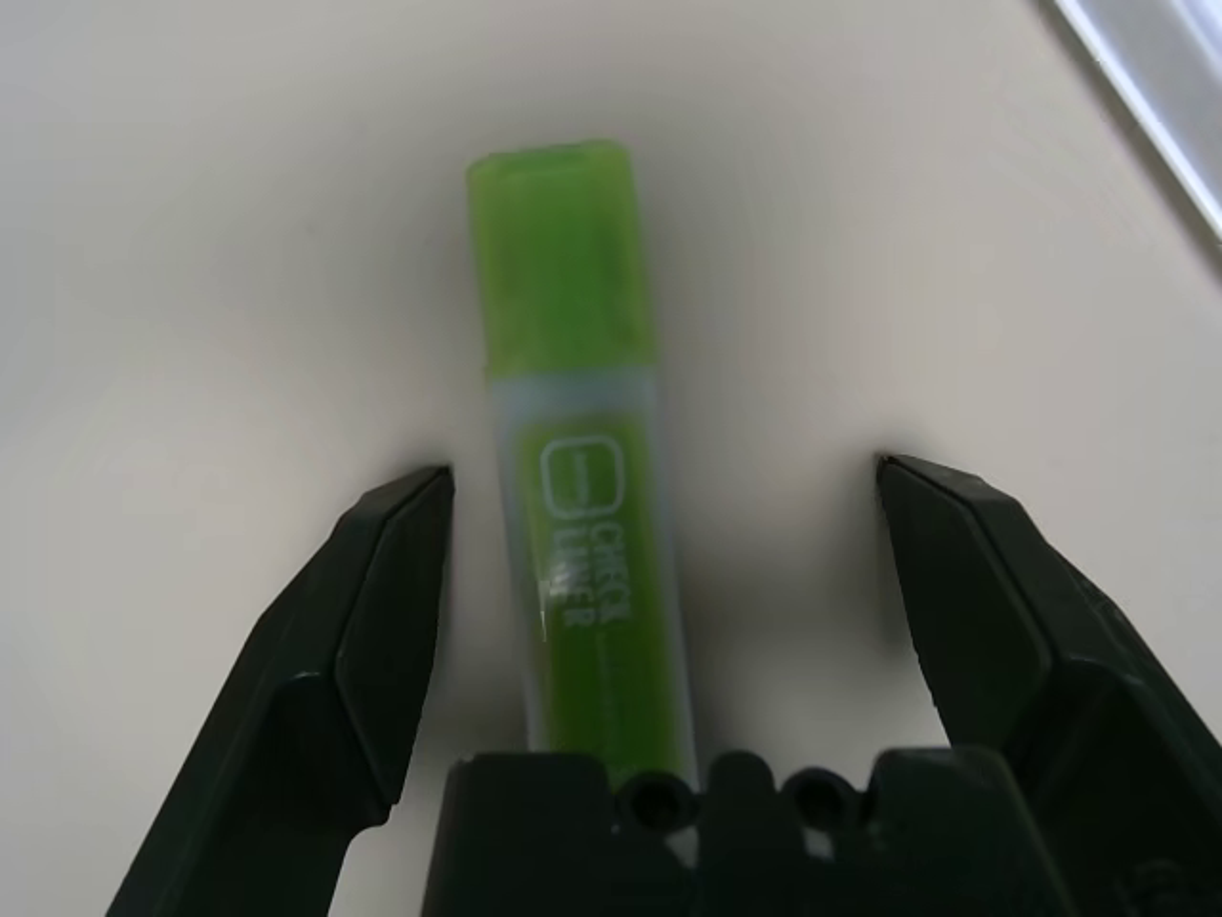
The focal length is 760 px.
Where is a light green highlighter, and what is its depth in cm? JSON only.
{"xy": [554, 211], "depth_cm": 11.0}
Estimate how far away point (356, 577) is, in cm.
8.7
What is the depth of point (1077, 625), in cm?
7.6
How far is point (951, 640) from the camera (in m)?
0.10
